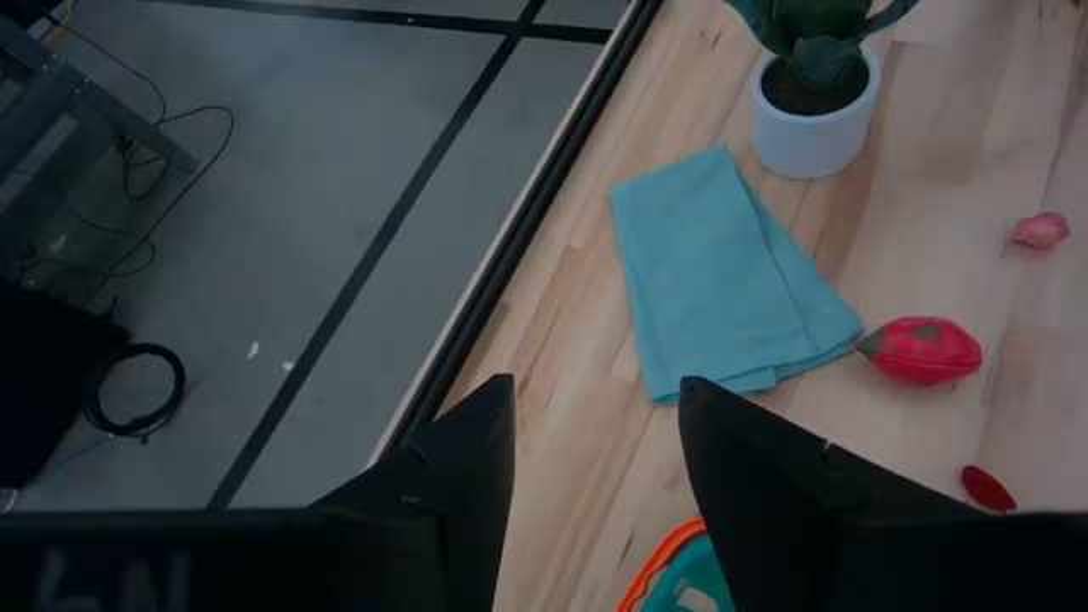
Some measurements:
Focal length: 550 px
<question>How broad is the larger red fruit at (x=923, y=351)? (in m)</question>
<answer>0.044</answer>
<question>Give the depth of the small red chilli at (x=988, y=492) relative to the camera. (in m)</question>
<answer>0.348</answer>
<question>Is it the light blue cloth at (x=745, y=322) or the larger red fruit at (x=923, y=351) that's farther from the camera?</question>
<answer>light blue cloth</answer>
